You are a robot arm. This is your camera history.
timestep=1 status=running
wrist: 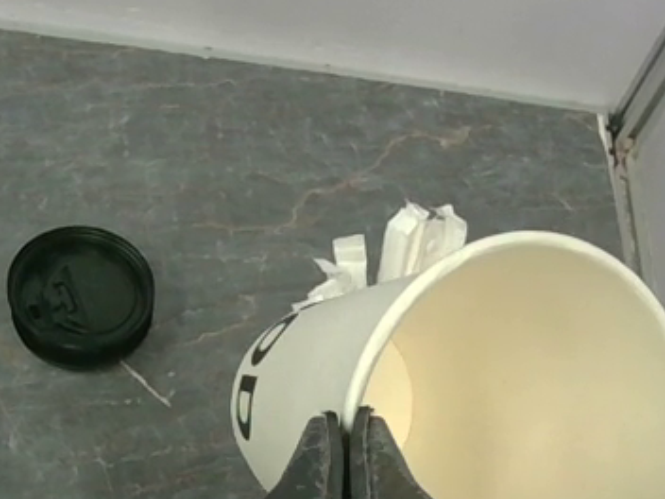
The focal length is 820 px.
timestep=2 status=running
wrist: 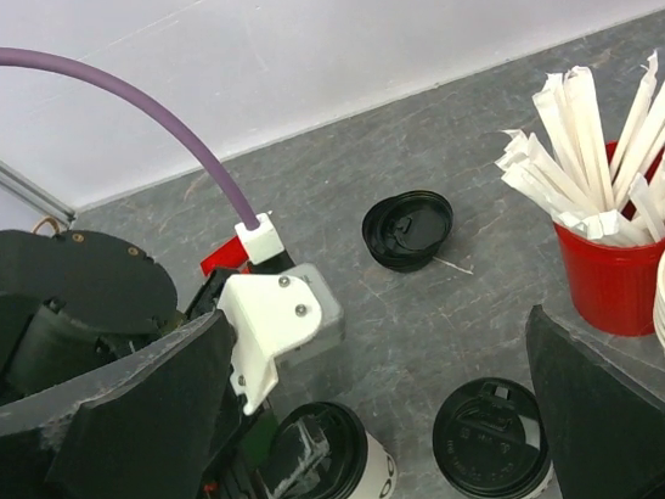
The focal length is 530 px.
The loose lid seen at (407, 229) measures 10.6 cm across.
